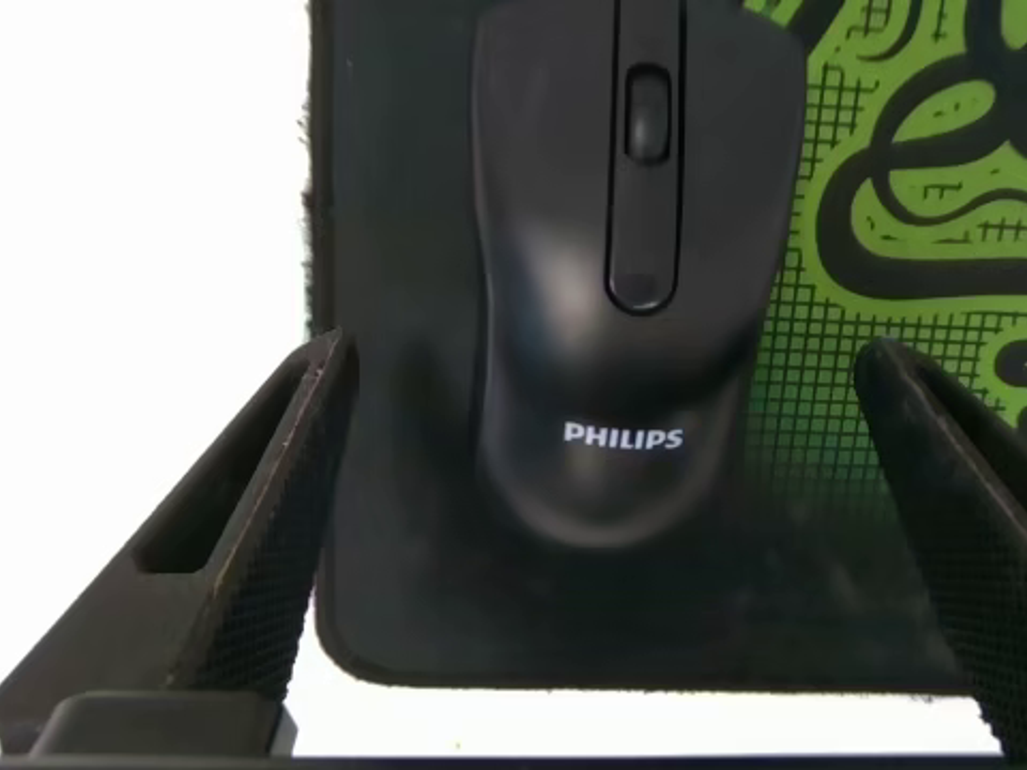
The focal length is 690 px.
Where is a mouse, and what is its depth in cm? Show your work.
Position in the image: (638, 93)
Endpoints: (482, 274), (775, 274)
Span in pixels = 775 - 482 = 293 px
True span ~ 4.8 cm
Depth = focal length * true span / span in pixels = 690 * 4.8 / 293 = 11.3 cm
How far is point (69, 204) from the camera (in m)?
0.139
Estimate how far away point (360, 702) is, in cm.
16.8
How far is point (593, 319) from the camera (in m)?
0.110
